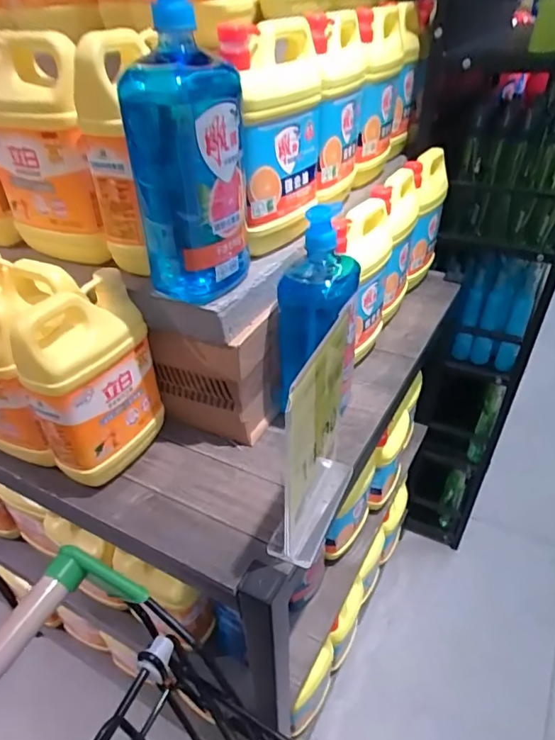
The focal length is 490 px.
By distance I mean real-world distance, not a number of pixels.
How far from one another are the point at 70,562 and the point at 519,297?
101.1 centimetres

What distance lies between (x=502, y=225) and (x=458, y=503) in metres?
0.79

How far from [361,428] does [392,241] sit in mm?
288

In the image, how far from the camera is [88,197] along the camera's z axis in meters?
0.57

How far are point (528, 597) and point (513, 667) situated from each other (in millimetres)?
206

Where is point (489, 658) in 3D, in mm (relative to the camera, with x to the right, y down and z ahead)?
(555, 759, 1241)

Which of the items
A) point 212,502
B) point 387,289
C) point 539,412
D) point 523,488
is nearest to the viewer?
point 212,502

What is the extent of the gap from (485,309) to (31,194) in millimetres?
901

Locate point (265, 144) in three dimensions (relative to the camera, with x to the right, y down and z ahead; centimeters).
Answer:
(-1.4, -23.8, 55.6)

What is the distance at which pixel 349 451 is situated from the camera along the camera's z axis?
627 mm

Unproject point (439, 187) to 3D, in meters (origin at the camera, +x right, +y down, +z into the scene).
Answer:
(0.285, -0.318, 0.916)

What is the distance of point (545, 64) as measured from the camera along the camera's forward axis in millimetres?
871

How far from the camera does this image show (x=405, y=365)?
2.557ft

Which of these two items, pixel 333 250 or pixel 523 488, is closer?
pixel 333 250

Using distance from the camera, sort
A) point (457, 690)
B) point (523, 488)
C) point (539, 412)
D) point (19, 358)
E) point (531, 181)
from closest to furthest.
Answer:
point (19, 358) < point (531, 181) < point (457, 690) < point (523, 488) < point (539, 412)

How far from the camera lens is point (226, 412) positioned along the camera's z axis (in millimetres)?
622

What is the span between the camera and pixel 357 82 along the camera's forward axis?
682 millimetres

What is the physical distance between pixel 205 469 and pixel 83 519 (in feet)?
0.52

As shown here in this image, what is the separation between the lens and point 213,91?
45.2 cm

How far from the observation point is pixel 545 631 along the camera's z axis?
1.27 metres

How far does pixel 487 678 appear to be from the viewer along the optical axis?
3.959ft

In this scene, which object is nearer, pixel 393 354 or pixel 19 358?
pixel 19 358

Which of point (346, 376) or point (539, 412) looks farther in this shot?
point (539, 412)
